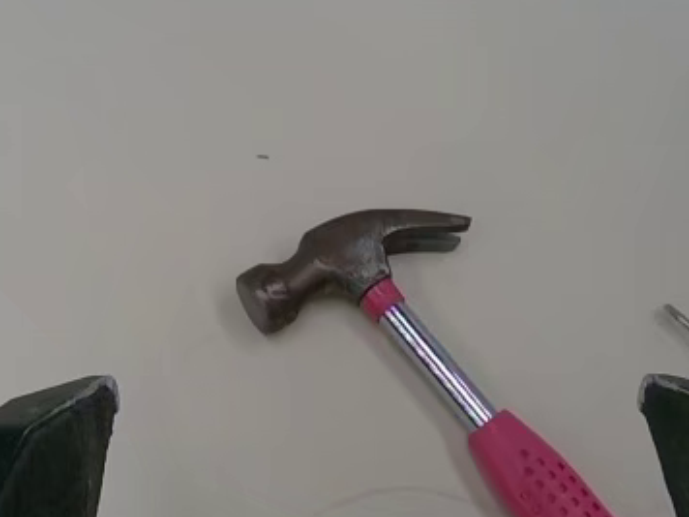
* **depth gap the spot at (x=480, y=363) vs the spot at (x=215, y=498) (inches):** 1.3
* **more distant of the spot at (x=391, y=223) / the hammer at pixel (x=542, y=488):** spot at (x=391, y=223)
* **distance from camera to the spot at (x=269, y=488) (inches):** 8.2
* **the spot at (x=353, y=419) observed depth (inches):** 8.7
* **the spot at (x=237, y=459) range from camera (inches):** 8.3
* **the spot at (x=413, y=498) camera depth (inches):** 8.3
